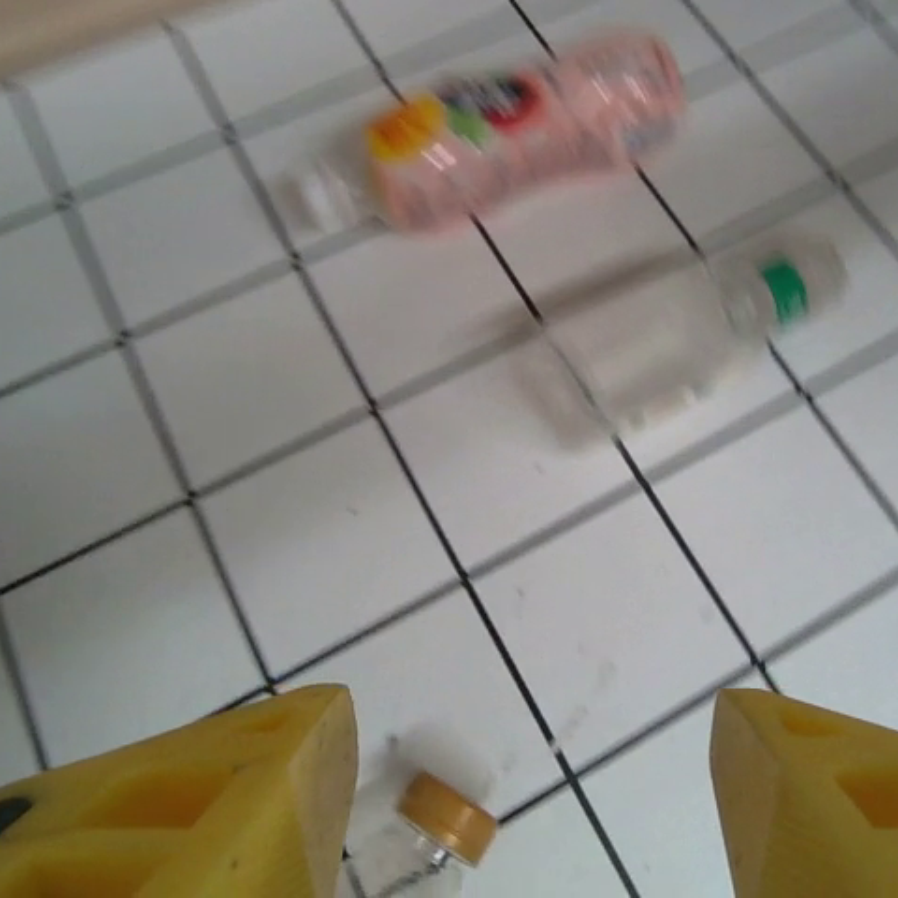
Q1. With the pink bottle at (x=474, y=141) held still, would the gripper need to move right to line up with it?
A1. no

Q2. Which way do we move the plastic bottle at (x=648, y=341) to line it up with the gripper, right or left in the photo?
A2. left

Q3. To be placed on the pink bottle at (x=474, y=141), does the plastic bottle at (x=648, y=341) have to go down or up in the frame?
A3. up

